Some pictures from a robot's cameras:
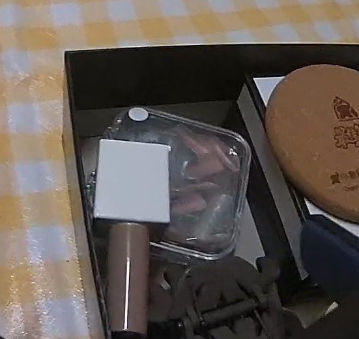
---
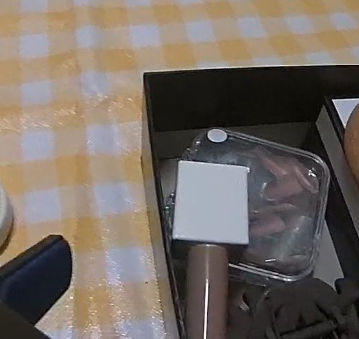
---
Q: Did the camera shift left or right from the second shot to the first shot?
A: Right.
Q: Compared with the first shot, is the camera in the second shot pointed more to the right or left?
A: Left.
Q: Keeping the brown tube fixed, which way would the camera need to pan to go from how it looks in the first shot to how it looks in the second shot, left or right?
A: Left.
